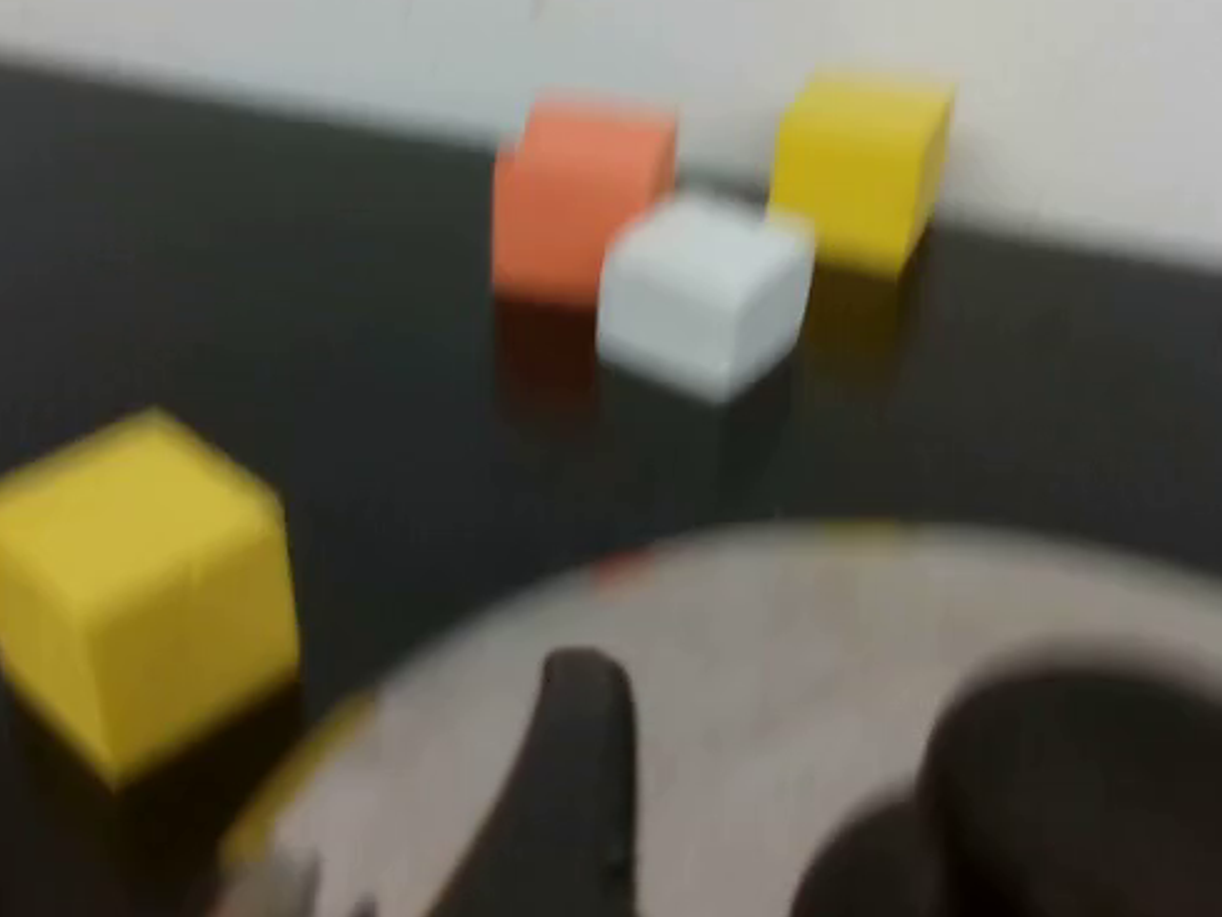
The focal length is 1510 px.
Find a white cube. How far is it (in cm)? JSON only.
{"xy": [708, 278], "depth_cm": 32.0}
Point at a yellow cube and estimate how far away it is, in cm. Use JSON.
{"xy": [131, 560], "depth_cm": 21.9}
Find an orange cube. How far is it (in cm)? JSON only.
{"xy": [586, 171], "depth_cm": 34.5}
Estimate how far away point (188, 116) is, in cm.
45.7
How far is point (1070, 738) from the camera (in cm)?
13.6
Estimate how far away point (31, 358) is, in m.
0.335
